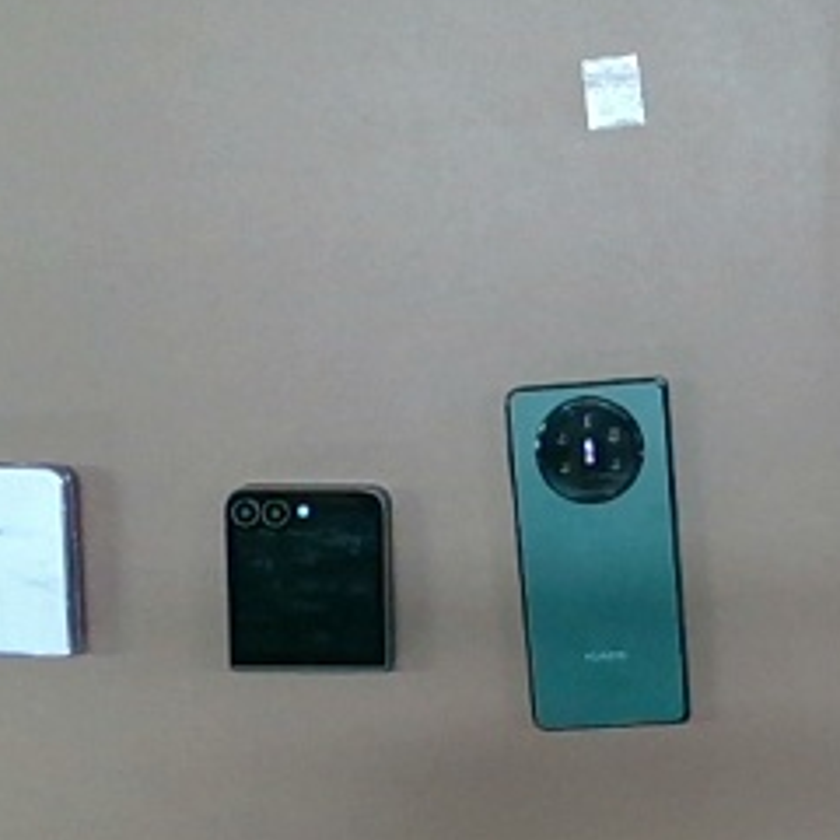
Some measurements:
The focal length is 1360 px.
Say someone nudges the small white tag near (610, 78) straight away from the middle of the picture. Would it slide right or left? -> right
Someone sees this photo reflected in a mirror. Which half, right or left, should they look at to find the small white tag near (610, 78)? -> left
